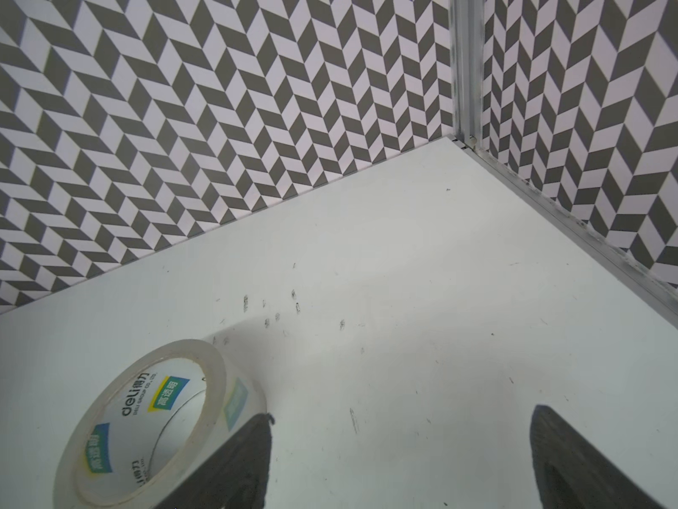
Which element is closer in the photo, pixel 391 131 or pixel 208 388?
pixel 208 388

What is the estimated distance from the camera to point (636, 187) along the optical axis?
226 mm

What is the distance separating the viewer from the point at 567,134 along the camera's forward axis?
283 mm

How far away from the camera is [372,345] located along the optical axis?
0.744 feet

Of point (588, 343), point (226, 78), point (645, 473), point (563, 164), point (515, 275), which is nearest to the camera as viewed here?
point (645, 473)

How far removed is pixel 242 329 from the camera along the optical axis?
28.6 centimetres

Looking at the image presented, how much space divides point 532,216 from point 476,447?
8.61 inches

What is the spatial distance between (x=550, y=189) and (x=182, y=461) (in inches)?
16.90

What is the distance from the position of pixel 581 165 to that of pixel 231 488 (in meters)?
0.383

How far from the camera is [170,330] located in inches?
12.50

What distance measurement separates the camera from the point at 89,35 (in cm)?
33.3

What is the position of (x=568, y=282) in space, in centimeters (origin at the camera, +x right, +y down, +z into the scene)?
(19.0, 2.1, 20.7)

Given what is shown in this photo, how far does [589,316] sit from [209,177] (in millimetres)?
457

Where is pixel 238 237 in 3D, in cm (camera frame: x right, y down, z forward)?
(-12.5, -1.9, 39.5)

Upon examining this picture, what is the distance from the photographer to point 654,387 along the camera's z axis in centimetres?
14.2

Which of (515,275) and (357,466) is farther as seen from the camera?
(515,275)

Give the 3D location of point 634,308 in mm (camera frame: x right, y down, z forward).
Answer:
(216, 36, 175)

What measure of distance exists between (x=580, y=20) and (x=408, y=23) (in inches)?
8.01

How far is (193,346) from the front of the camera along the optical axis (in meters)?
0.216

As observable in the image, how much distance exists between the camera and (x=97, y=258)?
458 mm

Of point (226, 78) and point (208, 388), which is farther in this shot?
point (226, 78)

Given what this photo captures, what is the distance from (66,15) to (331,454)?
438 mm

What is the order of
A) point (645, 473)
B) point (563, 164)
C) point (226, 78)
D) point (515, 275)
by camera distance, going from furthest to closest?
point (226, 78)
point (563, 164)
point (515, 275)
point (645, 473)
